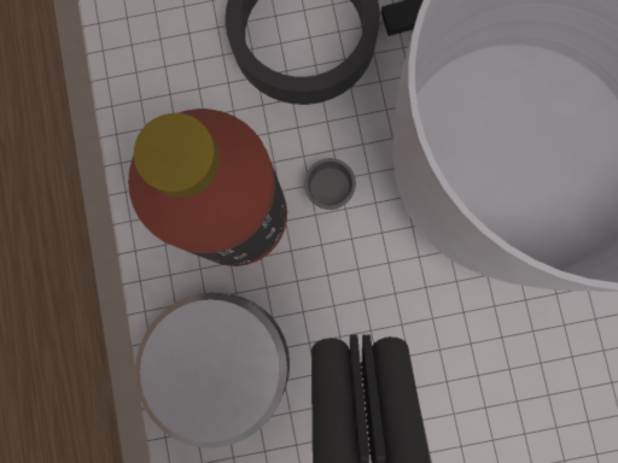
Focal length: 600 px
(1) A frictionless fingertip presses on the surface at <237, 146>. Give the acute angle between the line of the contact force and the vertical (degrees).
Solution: 57
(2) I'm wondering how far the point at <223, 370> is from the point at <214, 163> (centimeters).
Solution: 14.7
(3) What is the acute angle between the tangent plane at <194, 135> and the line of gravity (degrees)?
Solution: 90
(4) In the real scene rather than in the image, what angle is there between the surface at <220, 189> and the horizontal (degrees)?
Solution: 58
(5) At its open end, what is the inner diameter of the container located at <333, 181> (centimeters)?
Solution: 2.7
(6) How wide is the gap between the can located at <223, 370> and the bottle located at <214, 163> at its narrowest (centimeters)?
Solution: 1.7
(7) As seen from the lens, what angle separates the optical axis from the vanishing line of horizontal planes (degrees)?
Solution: 83
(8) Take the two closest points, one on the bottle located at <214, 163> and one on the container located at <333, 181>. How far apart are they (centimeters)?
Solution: 1.3
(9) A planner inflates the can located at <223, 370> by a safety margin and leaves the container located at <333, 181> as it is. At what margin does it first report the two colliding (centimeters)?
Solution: 6.9
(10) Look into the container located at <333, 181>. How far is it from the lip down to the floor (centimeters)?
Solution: 1.2
